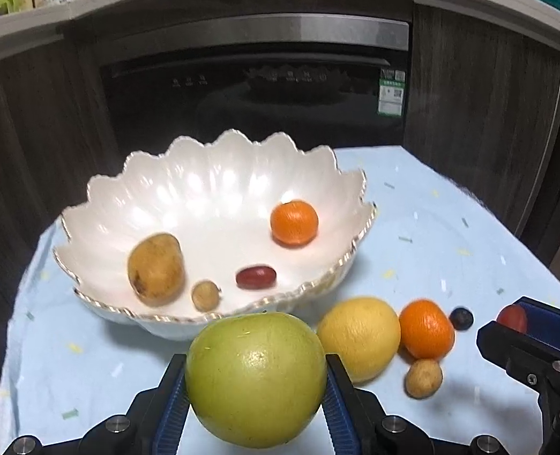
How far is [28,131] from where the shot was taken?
438 mm

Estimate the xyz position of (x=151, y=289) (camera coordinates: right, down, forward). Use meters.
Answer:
(-0.097, 0.045, 0.233)

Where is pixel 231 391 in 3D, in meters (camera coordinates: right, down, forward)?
(-0.013, 0.044, 0.080)

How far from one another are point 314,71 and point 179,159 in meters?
0.295

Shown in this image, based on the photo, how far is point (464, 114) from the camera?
0.503 m

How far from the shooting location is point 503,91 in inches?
17.93

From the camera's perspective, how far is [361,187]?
0.948 ft

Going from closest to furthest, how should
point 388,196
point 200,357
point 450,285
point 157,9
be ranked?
point 200,357 → point 450,285 → point 388,196 → point 157,9

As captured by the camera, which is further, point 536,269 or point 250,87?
point 250,87

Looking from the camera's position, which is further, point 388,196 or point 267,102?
point 267,102

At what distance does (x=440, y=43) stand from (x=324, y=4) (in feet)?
0.647

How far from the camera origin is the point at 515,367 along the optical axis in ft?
0.323

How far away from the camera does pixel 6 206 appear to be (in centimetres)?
40.6

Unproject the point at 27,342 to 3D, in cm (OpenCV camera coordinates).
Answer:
(-22.1, 9.2, 21.2)

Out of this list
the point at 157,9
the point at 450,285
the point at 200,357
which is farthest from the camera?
the point at 157,9

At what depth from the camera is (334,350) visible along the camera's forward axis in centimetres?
18.7

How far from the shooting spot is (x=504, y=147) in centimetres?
51.2

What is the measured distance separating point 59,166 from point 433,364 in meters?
0.667

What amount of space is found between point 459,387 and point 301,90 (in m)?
0.503

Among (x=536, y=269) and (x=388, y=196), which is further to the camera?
(x=388, y=196)

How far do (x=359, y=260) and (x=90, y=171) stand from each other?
1.981 ft

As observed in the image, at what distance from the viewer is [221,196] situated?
37.7cm

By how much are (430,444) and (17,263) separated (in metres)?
0.617
